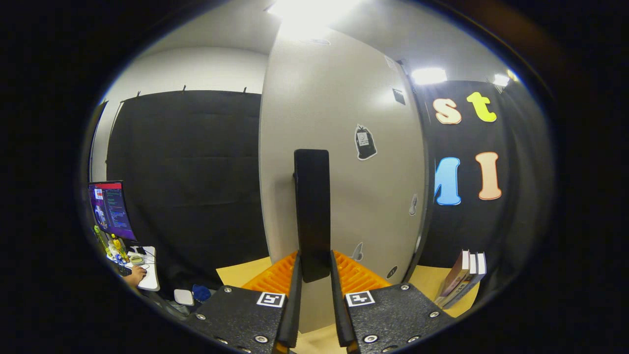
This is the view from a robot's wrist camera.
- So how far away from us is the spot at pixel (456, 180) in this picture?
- 72.4 cm.
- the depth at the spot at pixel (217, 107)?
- 96.5 cm.
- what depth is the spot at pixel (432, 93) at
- 77.9 cm.
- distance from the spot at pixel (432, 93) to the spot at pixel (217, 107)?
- 166.0 cm.
